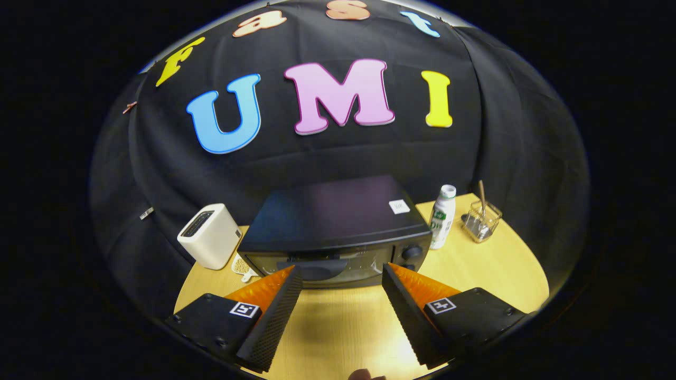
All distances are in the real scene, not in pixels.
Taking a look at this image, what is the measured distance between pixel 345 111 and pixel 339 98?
6.4 centimetres

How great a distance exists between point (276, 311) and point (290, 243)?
17.4cm

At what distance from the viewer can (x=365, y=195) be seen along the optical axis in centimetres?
34.4

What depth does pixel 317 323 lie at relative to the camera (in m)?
0.262

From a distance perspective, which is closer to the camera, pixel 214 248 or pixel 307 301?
pixel 307 301

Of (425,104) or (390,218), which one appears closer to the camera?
(390,218)

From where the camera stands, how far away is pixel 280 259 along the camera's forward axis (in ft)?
0.790

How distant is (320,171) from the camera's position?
2.230 feet

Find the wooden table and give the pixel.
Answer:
(343, 327)

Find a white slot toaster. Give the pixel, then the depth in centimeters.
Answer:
(209, 236), 36.2 centimeters

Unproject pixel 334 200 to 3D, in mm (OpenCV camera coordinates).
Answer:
(-17, 8, 340)

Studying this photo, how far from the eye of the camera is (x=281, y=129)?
1.863ft

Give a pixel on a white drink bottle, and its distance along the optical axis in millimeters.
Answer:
(442,216), 332 millimeters

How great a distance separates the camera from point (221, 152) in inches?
22.15

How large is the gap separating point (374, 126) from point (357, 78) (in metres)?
0.234

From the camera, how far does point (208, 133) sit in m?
0.507

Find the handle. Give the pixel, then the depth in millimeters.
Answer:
(311, 269), 212 millimeters

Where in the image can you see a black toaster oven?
(338, 222)

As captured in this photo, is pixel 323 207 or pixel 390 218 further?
pixel 323 207

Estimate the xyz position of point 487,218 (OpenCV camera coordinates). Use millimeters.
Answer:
(462, 78, 406)

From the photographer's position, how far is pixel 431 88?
0.527 meters

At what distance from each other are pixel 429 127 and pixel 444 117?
10.8 centimetres
